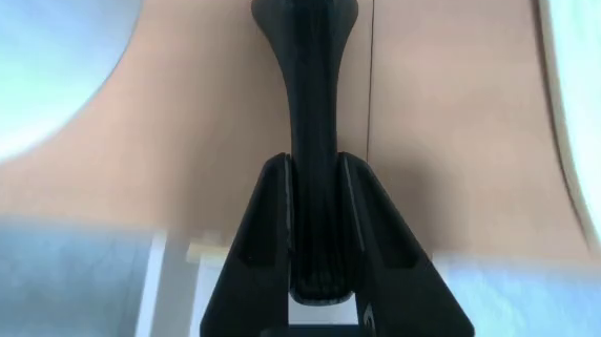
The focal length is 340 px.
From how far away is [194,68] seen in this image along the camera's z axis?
0.639ft

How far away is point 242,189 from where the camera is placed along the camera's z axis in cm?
17.3

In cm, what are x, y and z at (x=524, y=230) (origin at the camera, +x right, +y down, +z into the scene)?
(10.5, 2.9, 16.2)

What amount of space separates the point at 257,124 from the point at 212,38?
6.3cm

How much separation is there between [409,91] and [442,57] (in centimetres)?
2.9

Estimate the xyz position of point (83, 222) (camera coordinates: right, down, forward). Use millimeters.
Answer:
(-112, 28, 172)

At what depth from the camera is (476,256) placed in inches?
6.33

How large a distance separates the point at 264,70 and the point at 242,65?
0.046 ft

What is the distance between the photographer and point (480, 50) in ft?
0.631

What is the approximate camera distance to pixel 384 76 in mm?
190

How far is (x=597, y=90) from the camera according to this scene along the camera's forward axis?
17.0cm

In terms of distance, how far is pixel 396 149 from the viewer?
0.580ft

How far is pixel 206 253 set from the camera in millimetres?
166

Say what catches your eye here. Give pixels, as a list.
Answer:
- black utensil handle [308, 110]

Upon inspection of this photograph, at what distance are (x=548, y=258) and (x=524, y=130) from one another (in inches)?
2.48
